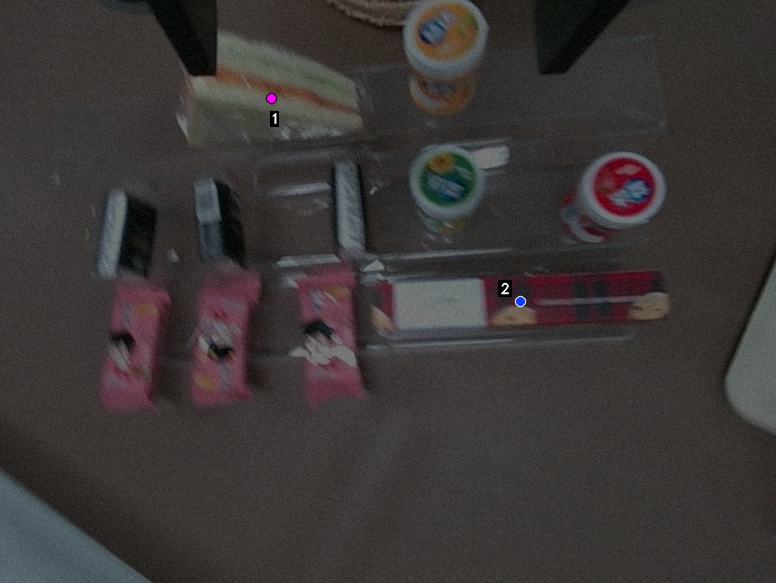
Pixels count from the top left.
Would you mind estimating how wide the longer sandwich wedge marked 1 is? roughly 77 mm
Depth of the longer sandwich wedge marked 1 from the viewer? roughly 401 mm
